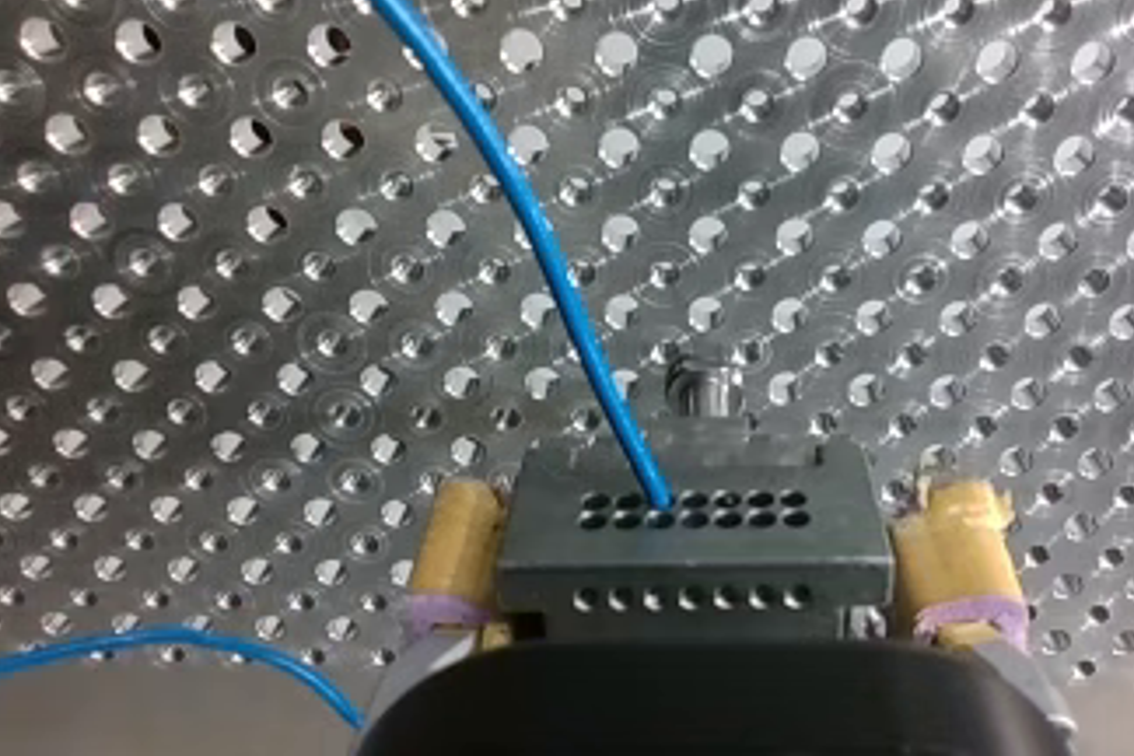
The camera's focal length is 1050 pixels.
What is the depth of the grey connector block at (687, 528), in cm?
12.4
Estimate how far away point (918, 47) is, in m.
0.222
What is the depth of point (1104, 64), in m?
0.224
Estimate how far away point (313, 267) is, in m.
0.247
